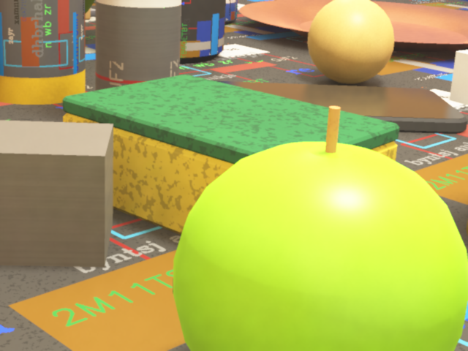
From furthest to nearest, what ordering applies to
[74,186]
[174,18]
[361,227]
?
[174,18], [74,186], [361,227]

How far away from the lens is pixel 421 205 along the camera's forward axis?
176 millimetres

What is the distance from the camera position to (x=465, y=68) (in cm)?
51.3

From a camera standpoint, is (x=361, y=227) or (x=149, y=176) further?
(x=149, y=176)

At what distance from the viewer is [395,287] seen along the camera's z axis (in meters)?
0.164

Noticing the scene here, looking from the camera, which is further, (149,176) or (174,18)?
(174,18)

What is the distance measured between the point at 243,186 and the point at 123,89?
172mm

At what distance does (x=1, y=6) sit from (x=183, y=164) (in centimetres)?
21.0

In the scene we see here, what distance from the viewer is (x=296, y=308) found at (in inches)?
6.43

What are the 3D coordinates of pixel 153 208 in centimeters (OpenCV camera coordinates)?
(-2.9, 1.2, 30.2)

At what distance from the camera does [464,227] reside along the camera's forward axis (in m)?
0.320

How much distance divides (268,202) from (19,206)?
0.116 metres

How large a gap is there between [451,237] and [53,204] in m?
0.133

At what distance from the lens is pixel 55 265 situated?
268 millimetres

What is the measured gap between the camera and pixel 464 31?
0.781m

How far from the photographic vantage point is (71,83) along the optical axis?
47.1 centimetres

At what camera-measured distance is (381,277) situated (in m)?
0.164

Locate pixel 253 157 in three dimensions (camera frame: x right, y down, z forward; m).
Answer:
(0.004, -0.004, 0.191)

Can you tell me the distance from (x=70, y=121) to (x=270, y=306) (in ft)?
0.584

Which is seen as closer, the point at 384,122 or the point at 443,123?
the point at 384,122

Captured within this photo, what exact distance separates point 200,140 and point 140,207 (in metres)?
0.043

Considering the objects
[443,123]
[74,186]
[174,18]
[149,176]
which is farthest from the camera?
[443,123]

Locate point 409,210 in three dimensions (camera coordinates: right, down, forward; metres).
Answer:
(0.036, 0.007, 0.173)
